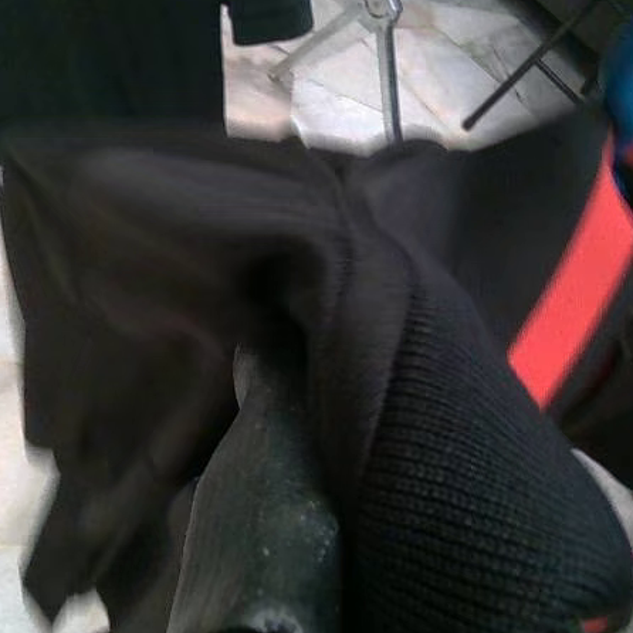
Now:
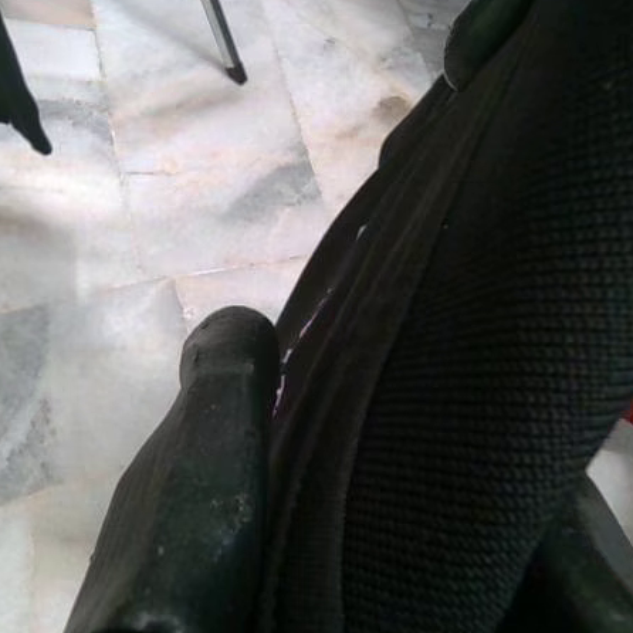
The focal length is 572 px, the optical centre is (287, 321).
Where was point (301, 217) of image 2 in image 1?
hidden
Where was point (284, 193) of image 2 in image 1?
hidden
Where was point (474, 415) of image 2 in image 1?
on the gripper
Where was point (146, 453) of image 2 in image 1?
on the gripper
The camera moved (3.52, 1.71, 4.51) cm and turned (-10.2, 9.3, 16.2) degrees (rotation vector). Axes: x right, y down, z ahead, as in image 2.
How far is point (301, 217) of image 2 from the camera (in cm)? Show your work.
Match in image 1: hidden, so can't triangulate
Depth ~ 92.4 cm
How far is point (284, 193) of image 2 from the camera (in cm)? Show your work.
Match in image 1: hidden, so can't triangulate
Depth ~ 93.3 cm
